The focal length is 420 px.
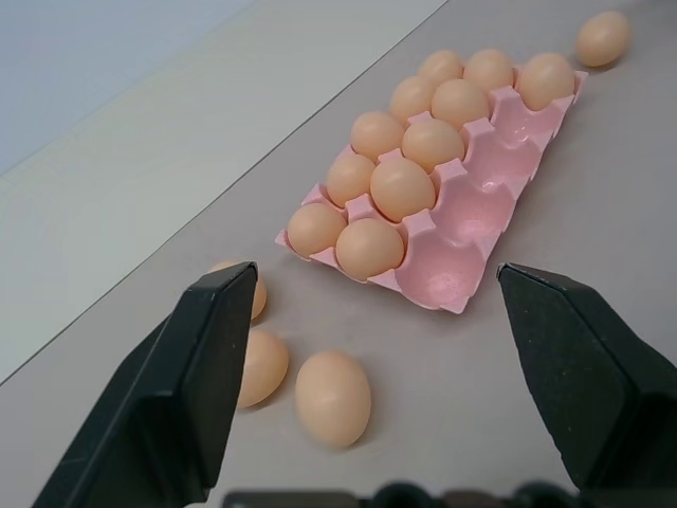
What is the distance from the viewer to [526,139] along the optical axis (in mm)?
292

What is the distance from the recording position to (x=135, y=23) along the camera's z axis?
60.6 cm

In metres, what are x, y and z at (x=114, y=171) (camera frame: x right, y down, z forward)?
(-0.260, -0.099, 0.476)

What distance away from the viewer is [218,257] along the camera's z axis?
1.083 ft

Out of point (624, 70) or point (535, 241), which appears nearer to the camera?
point (535, 241)

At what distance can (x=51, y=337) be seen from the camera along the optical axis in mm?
332

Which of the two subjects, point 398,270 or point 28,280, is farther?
point 28,280

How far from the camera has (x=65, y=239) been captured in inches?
16.50

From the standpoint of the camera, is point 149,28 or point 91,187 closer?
point 91,187

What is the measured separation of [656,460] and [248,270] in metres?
0.084

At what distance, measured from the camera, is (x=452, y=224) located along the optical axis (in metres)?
0.267

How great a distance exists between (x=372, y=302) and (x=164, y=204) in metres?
0.248

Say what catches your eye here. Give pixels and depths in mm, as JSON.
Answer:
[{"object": "egg carton", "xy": [465, 227], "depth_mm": 268}]

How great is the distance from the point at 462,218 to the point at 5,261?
46.0 centimetres

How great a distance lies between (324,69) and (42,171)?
39.7 centimetres

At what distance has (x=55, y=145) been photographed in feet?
1.930

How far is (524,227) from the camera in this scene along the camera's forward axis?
10.42 inches

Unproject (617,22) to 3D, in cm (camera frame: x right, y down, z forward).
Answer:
(21.8, -18.4, 31.9)
